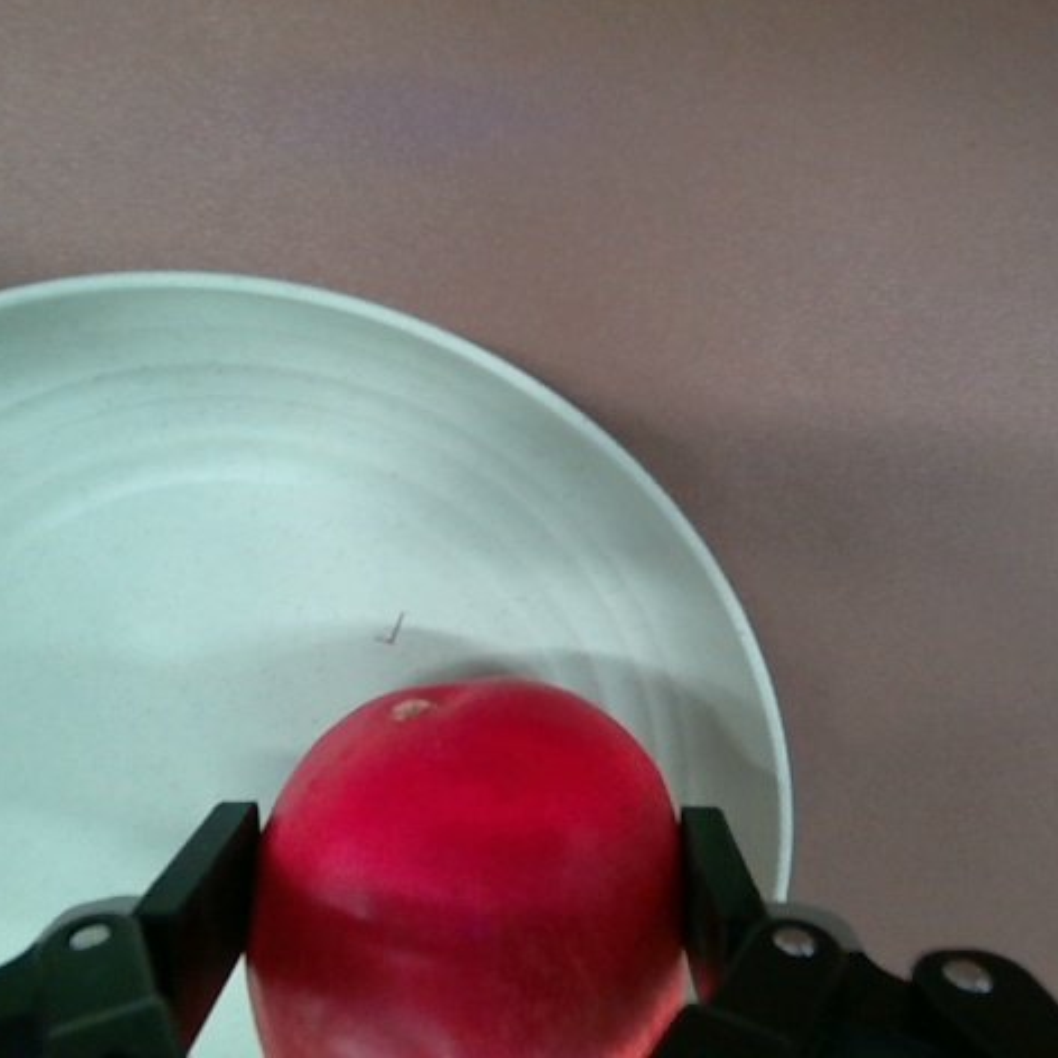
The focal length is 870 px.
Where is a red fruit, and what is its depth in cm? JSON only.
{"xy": [469, 899], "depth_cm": 12.1}
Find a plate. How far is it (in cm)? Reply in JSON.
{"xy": [140, 521], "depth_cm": 17.1}
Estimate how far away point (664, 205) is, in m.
0.17
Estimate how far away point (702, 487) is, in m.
0.18
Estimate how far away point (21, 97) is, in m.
0.16
